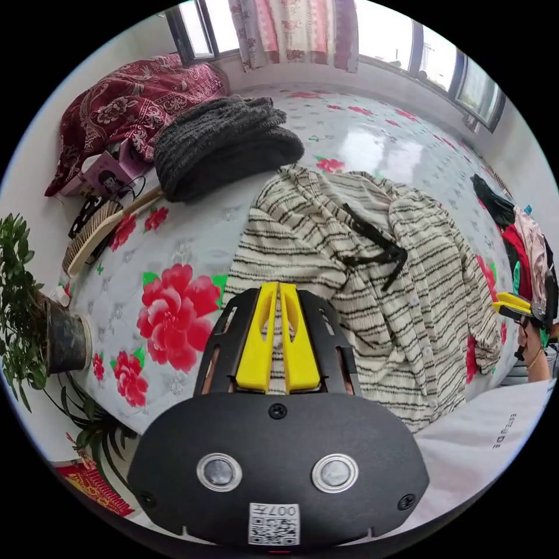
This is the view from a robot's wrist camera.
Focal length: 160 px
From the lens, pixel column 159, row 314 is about 28.8 cm away.
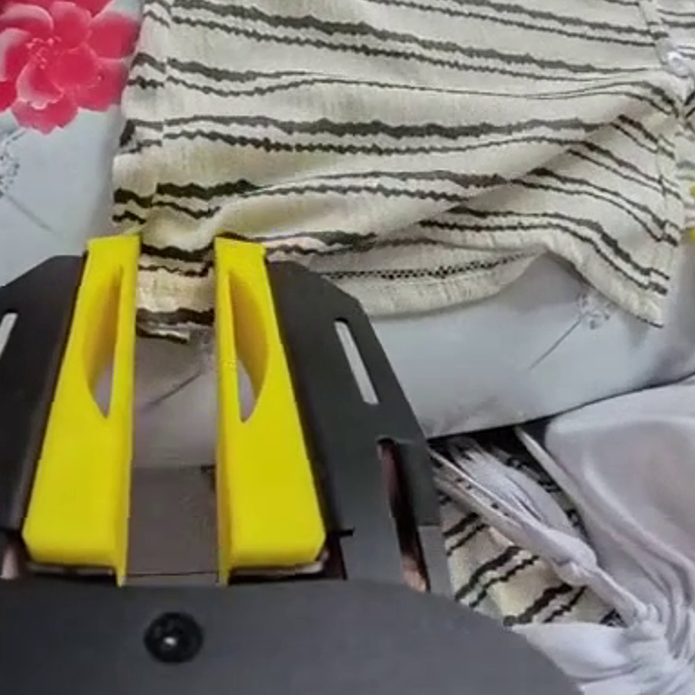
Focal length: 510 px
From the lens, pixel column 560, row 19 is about 25.5 cm away.
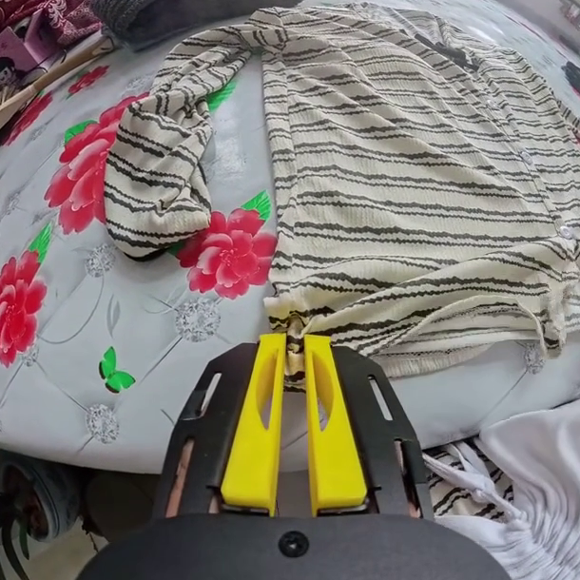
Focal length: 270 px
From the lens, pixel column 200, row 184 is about 23.0 cm away.
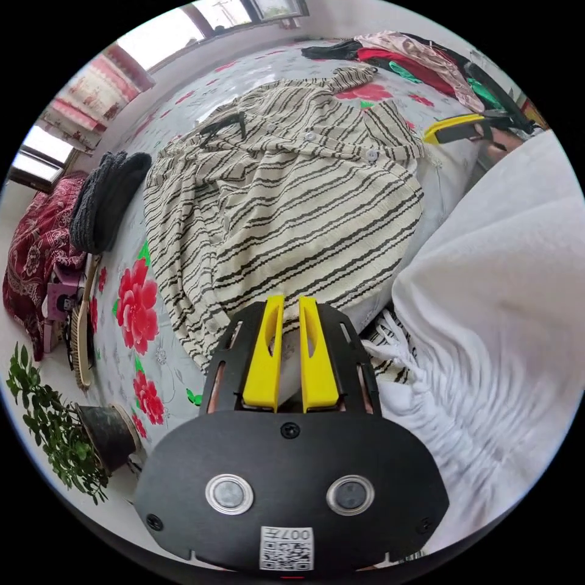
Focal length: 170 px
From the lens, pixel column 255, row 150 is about 25.0 cm away.
